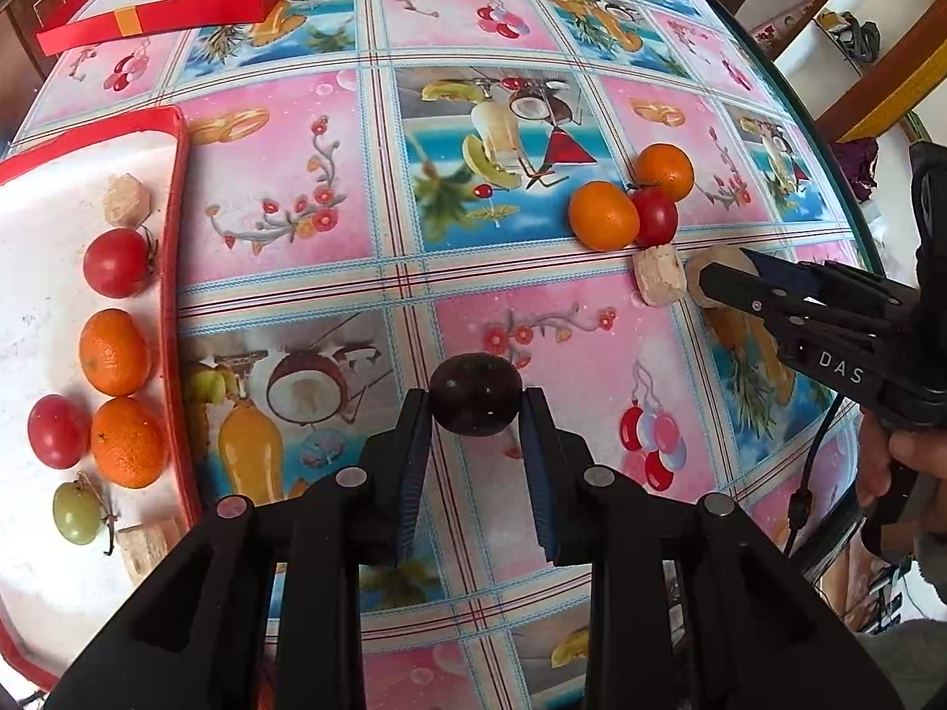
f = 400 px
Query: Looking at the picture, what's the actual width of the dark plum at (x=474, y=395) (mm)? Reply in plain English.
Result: Around 27 millimetres, I'd say.
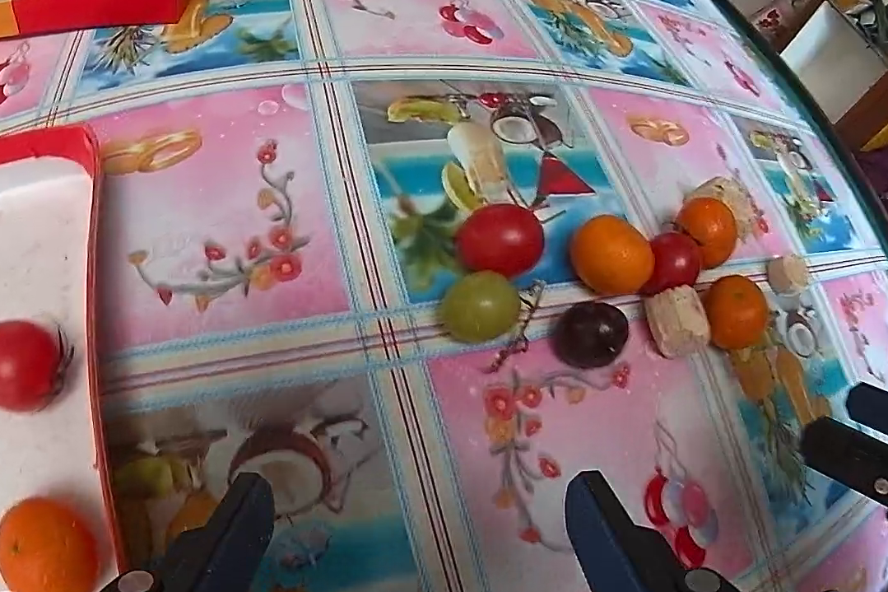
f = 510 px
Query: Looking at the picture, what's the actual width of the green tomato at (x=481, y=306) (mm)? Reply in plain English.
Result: Around 31 millimetres, I'd say.
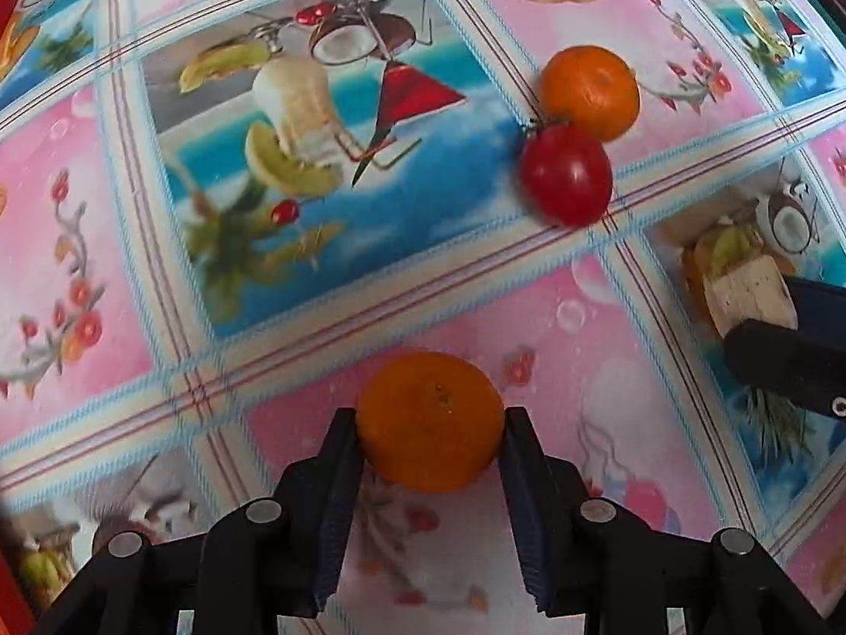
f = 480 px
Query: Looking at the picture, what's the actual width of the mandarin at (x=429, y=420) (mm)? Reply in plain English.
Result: Around 34 millimetres, I'd say.
